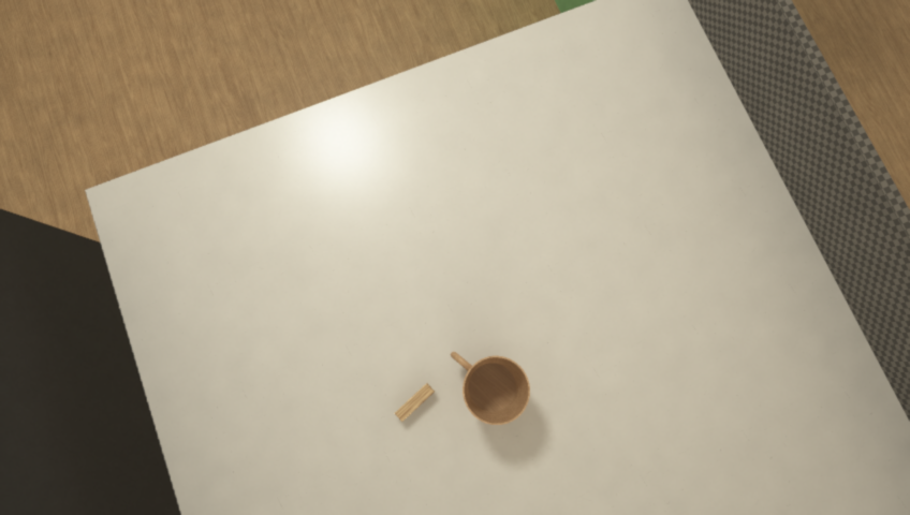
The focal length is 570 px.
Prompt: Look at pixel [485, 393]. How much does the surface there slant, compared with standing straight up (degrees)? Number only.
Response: 90

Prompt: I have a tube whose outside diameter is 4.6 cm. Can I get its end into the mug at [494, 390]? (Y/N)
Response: Y

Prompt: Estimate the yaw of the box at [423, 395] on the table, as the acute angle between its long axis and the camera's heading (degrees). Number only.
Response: 48

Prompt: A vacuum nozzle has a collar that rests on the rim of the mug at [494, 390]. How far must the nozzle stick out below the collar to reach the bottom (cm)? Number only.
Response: 9.1

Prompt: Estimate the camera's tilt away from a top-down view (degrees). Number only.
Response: 10

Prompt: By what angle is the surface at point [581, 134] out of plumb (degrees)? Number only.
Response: 90

